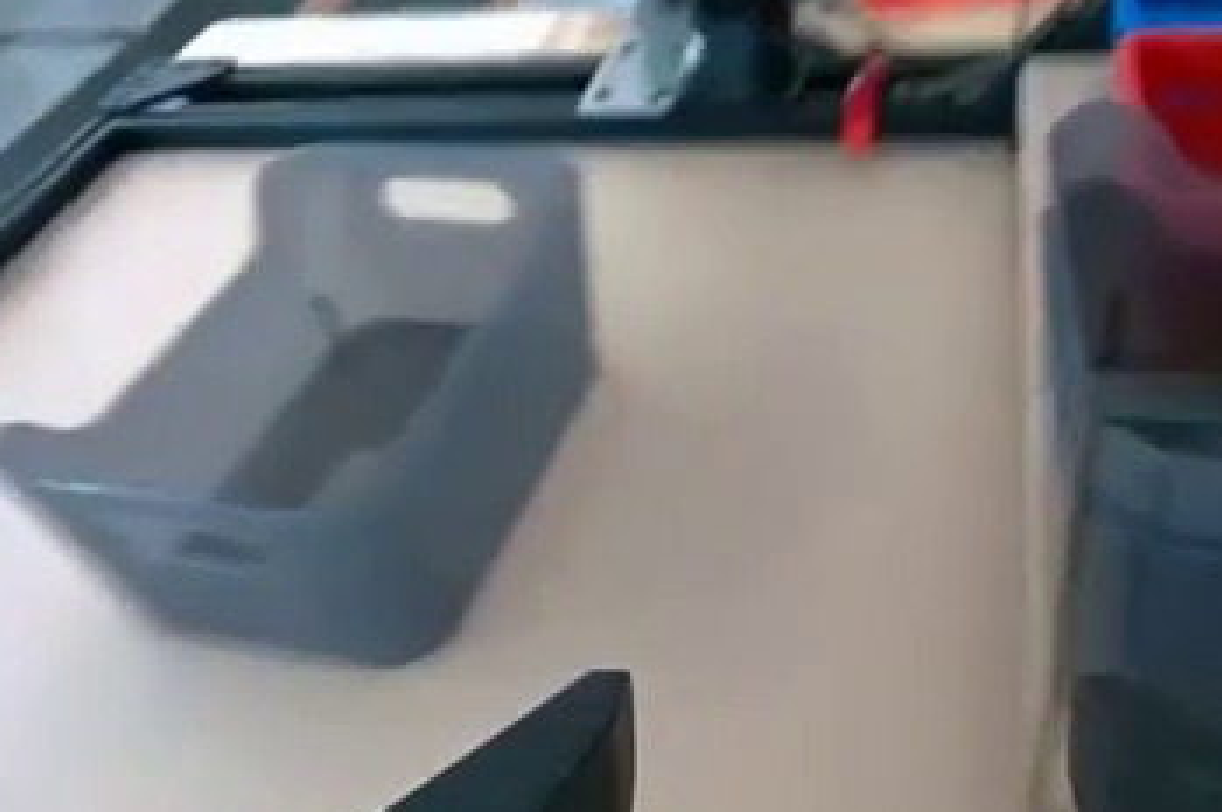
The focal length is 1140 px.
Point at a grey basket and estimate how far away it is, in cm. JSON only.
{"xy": [428, 267], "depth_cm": 47.4}
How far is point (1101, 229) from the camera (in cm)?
30.3
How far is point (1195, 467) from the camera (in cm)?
20.0
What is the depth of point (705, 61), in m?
0.571
